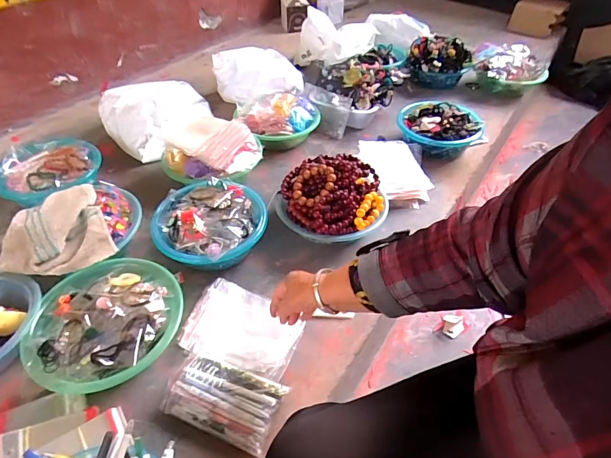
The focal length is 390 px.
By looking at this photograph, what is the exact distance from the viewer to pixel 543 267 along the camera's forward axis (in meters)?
0.229

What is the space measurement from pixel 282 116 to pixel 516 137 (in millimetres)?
1014

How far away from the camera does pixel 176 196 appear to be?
812mm

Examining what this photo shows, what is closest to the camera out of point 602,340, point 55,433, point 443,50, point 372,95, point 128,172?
point 602,340

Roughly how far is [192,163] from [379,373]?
62.0 centimetres

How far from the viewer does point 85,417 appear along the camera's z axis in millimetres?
568

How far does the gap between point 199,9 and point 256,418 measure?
1.608 meters

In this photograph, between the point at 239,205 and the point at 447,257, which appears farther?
the point at 239,205

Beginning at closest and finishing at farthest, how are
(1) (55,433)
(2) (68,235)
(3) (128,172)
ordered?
(1) (55,433) < (2) (68,235) < (3) (128,172)

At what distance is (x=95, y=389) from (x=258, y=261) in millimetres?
364

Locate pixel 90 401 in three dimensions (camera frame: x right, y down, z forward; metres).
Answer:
(-0.323, 0.259, 0.585)

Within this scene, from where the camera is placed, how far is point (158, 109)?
1.073 metres

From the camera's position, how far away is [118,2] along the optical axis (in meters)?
1.314

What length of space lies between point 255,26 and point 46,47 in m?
0.939

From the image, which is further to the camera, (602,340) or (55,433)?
(55,433)

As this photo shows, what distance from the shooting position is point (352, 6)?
6.496 feet

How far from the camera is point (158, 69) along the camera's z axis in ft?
4.945

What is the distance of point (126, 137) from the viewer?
1006 millimetres

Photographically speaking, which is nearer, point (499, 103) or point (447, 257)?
point (447, 257)

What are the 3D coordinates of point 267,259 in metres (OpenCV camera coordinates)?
(-0.079, 0.064, 0.818)

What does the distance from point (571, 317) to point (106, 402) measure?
24.64 inches

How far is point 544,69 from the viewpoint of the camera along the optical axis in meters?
1.256

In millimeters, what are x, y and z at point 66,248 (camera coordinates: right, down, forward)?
(-431, 35, 700)
